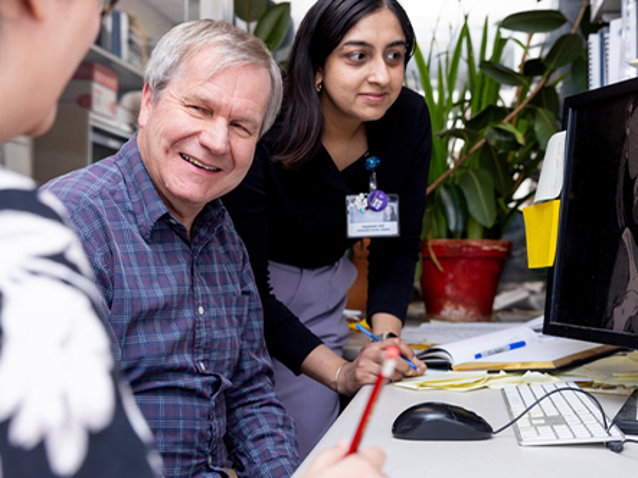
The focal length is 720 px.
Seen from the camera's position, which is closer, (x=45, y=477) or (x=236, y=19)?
(x=45, y=477)

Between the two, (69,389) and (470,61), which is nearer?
(69,389)

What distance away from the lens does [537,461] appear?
85 centimetres

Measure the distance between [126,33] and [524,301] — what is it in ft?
6.40

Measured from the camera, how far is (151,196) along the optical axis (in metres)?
1.15

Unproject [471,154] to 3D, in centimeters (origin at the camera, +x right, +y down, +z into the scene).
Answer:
(53, -29, 252)

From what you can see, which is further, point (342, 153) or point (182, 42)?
point (342, 153)

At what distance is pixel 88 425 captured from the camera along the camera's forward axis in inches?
15.2

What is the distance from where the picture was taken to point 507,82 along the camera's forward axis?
8.08 feet

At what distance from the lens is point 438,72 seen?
2.54 m

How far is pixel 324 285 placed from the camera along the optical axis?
1889 millimetres

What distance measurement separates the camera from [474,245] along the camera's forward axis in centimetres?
235

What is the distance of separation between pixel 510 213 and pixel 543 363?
1253mm

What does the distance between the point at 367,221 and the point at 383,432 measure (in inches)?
33.6

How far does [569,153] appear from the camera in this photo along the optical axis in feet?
4.06

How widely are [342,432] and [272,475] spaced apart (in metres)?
0.34

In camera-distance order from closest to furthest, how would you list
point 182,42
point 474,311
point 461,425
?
point 461,425 → point 182,42 → point 474,311

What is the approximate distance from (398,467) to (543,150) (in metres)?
1.86

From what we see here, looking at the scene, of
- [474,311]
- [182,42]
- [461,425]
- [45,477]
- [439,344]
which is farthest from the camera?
[474,311]

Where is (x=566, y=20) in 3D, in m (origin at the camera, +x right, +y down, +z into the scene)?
(0.86, -0.75, 2.50)

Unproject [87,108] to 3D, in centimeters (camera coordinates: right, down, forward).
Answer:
(-89, -50, 279)

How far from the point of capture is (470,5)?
2996 mm

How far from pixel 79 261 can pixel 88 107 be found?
2531mm
